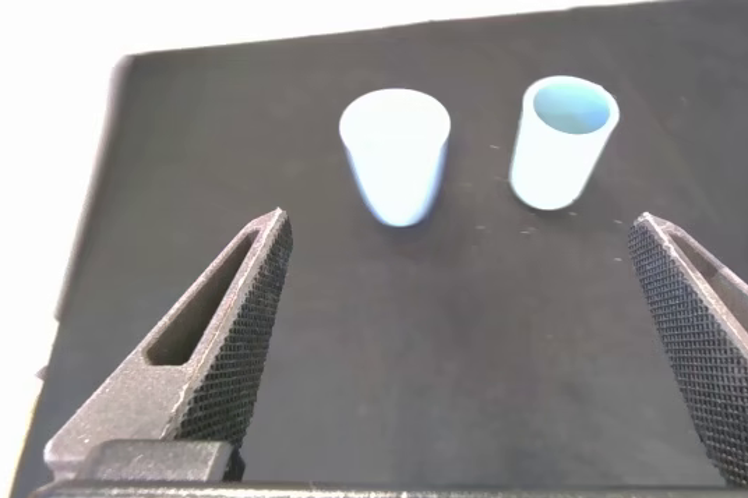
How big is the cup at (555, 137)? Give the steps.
Real size ~ 11.3 cm
Edges: (524, 201), (584, 80)
Size in the image = sqrt((584 - 524)**2 + (201 - 80)**2) = 135 px
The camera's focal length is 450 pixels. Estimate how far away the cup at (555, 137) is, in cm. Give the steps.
Depth = focal length * real size / size in the image = 450 * 11.3 / 135 = 37.7 cm
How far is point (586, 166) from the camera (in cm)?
37.2
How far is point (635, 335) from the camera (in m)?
0.357
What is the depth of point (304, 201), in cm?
44.1
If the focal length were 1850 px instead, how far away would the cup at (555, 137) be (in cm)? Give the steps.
Depth = focal length * real size / size in the image = 1850 * 11.3 / 135 = 154.9 cm
